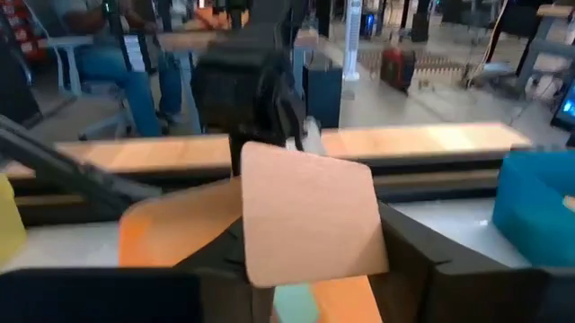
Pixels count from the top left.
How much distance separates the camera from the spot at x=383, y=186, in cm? about 29.7 cm
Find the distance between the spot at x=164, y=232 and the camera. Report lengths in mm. about 194 mm
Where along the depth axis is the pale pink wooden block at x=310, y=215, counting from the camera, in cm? about 7.5 cm
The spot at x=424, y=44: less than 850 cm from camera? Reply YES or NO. YES
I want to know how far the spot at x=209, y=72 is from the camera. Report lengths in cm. about 22.3 cm
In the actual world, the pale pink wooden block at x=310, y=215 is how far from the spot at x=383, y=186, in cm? about 23.9 cm
